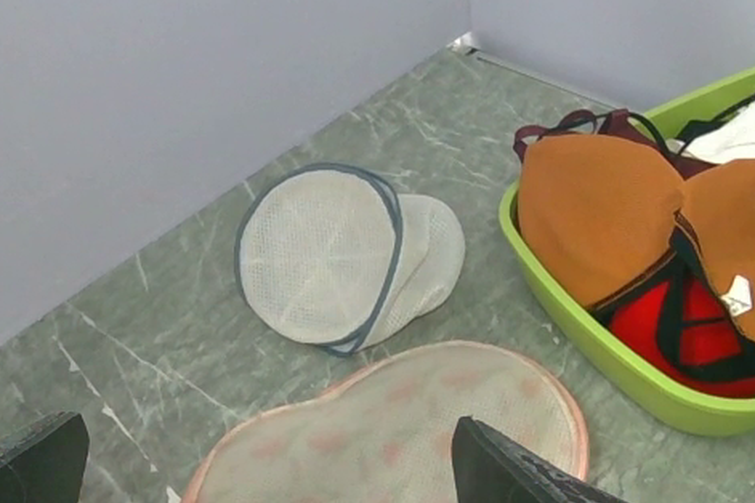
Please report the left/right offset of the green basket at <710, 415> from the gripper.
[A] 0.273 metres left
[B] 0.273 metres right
B
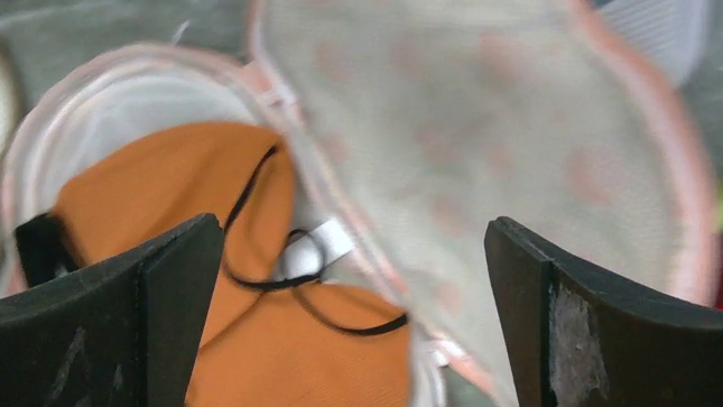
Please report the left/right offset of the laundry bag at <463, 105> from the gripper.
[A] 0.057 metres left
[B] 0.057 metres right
B
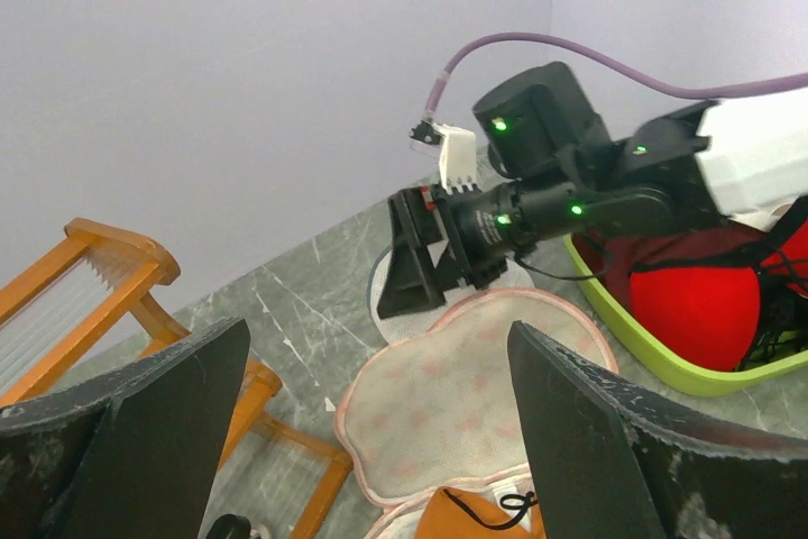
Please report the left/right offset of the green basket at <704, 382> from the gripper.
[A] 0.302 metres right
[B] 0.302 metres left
A
